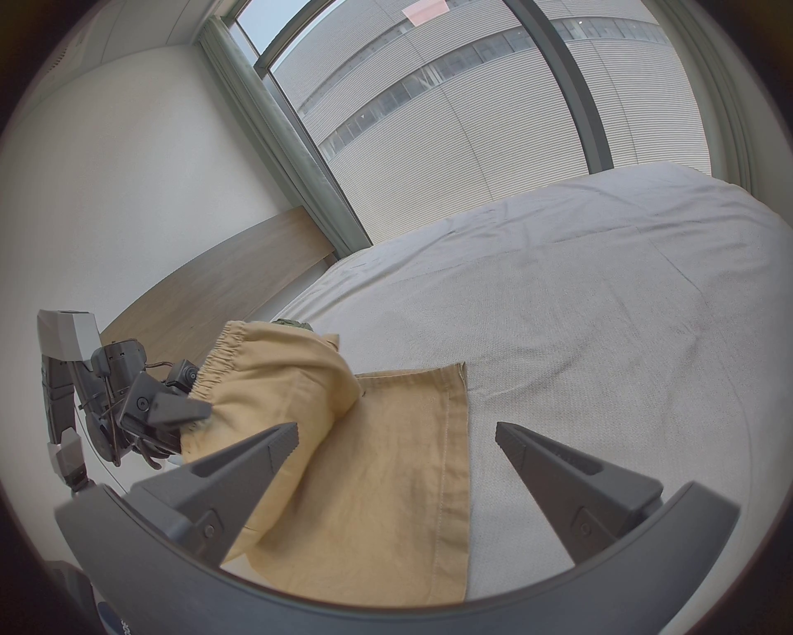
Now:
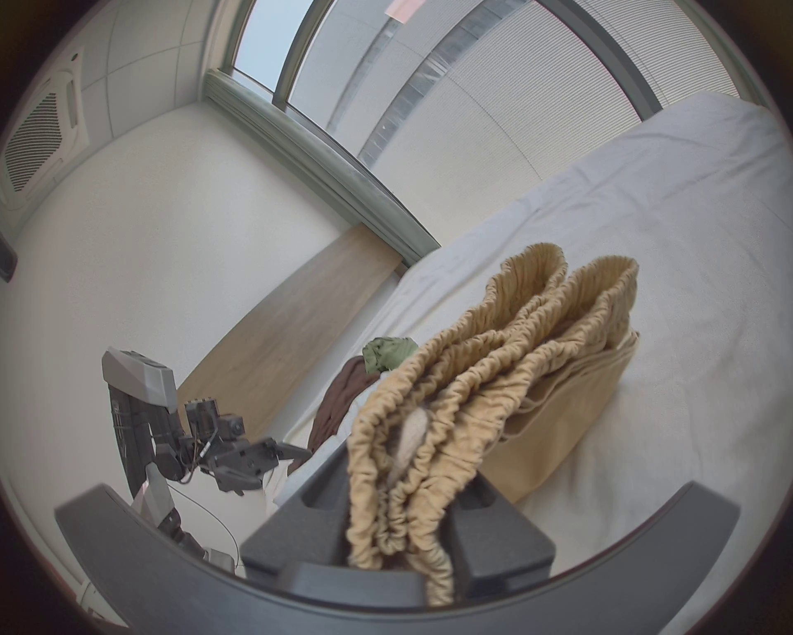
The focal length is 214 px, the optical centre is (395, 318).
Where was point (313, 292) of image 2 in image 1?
[237, 266]
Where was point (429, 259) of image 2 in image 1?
[358, 255]
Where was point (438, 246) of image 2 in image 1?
[370, 245]
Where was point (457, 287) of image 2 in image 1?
[361, 286]
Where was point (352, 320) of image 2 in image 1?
[270, 300]
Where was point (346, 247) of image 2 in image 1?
[280, 227]
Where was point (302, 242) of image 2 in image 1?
[238, 213]
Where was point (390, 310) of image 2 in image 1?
[307, 296]
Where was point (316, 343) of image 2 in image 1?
[230, 317]
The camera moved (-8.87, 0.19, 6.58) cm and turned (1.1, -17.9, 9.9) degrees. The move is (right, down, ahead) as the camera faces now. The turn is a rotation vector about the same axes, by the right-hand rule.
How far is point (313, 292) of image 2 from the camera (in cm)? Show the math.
Match in image 1: (237, 266)
Lens distortion: too large to triangulate
Depth by eye ≈ 106.6 cm
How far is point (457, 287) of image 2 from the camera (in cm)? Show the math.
Match in image 1: (361, 286)
Lens distortion: small
With the camera's turn undone = (361, 286) rotated by (-1.1, 17.9, -9.9) degrees = (423, 291)
Shift in x = 423 - 457 = -34 px
Pixels from centre = 423 - 395 = 28 px
Depth = (focal length × move right - pixels from centre × move ahead) / shift = (214 × (-8.87) - 28 × 6.58) / (-34) = (-1898.18 - 184.24) / (-34) = -2082.42 / (-34) = 61.2 cm
